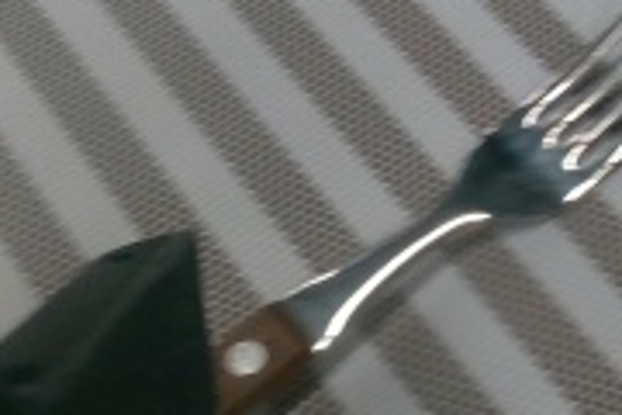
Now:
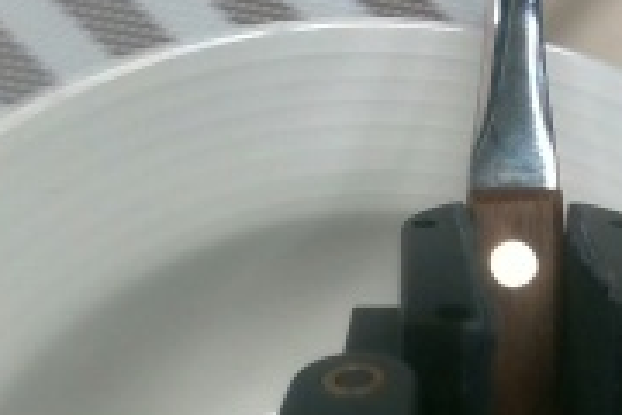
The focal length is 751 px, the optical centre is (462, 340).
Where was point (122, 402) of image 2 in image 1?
out of view
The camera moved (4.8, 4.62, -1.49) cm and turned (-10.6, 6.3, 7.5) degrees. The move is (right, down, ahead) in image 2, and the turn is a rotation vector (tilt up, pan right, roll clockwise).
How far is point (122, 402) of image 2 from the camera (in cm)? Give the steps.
In image 1: out of view, so can't triangulate
Depth by eye ≈ 12.9 cm
